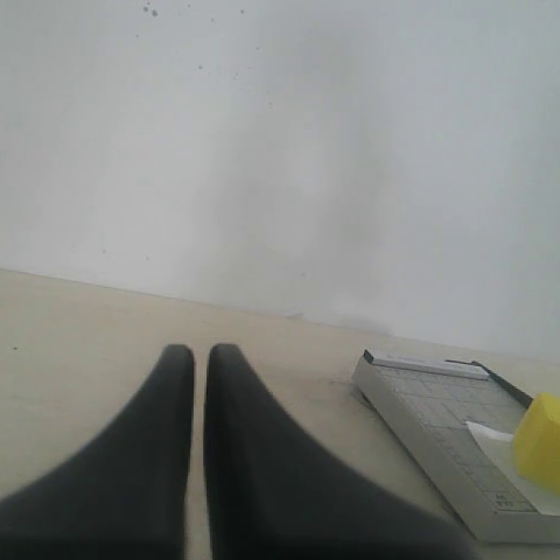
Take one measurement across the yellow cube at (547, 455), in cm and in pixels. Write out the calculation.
True span ≈ 8.4 cm
Endpoints: (547, 393), (547, 489)
Span in pixels = 489 - 393 = 96 px
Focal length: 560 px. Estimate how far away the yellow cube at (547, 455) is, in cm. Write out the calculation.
Depth = focal length × true span / span in pixels = 560 × 8.4 / 96 = 49.0 cm
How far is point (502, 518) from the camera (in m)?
0.45
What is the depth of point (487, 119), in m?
0.71
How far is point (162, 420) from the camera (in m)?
0.08
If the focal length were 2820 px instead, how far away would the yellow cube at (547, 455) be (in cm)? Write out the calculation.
Depth = focal length × true span / span in pixels = 2820 × 8.4 / 96 = 246.8 cm
